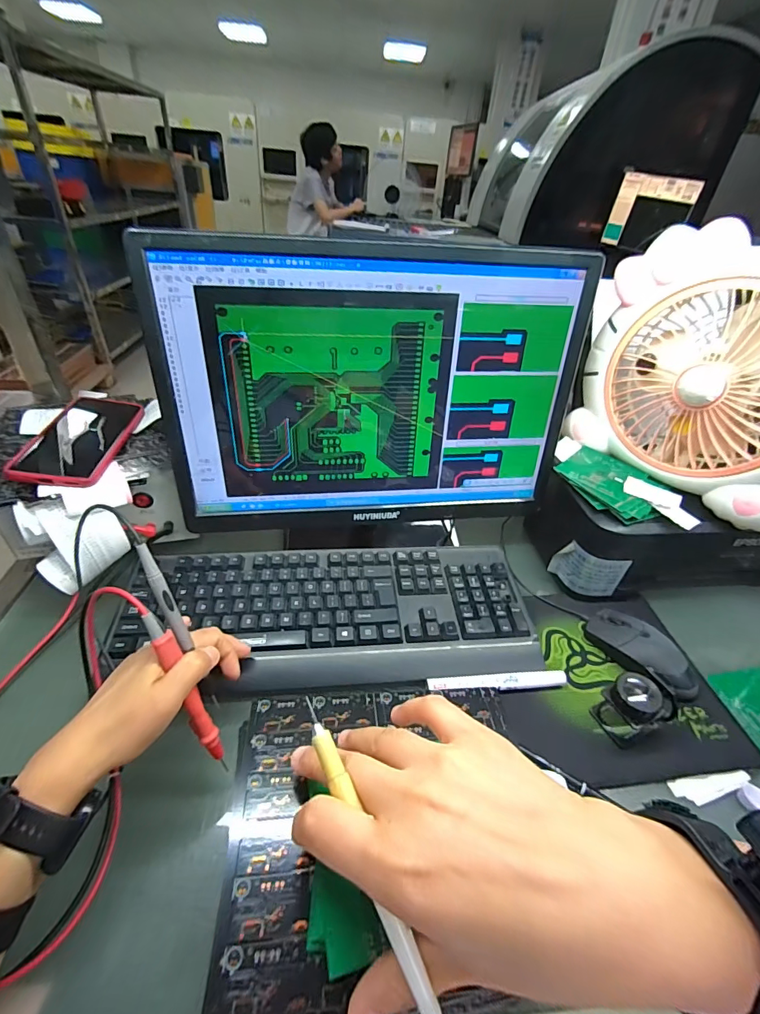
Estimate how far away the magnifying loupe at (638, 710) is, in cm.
39.5
